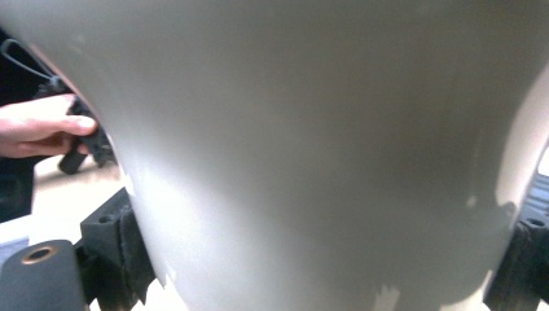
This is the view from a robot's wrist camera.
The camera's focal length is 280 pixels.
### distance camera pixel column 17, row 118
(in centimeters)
29.3 cm

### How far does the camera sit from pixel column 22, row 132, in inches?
11.7 in

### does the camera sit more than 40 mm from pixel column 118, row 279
yes

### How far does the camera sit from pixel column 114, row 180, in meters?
0.335 m

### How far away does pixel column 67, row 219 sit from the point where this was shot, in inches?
10.7 in

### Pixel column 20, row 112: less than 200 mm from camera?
no

